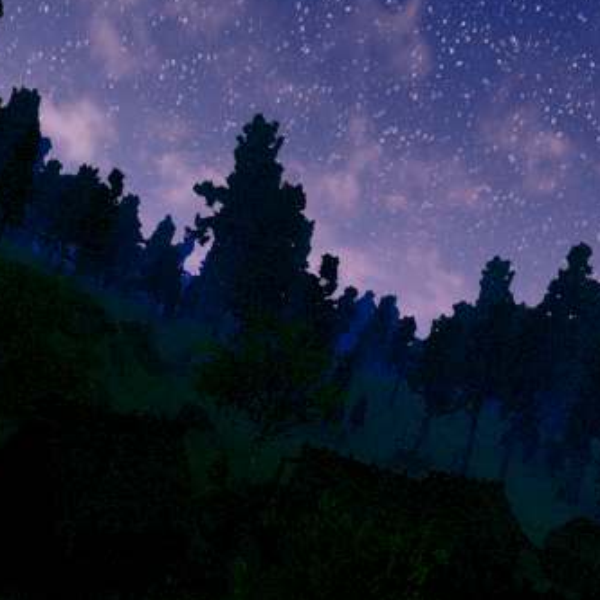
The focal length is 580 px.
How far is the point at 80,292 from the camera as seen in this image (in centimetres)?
7270

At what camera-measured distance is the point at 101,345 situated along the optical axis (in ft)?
238

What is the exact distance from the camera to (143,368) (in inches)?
3176

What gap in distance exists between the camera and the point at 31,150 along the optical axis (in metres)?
72.1

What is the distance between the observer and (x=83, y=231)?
3017 inches

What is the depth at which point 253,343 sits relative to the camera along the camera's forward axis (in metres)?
48.3

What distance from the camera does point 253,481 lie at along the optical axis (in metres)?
57.9
